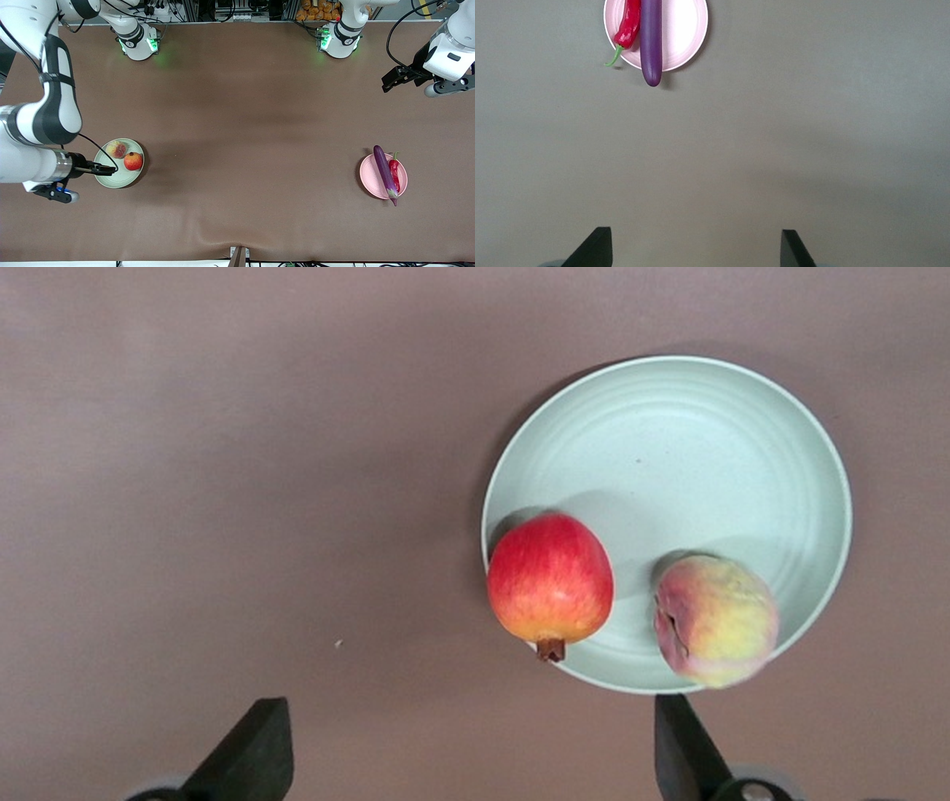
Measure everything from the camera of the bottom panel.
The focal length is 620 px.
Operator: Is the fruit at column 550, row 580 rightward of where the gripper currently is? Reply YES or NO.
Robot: YES
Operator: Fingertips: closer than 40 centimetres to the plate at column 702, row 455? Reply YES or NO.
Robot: YES
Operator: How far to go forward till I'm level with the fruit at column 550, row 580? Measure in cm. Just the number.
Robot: 18.4
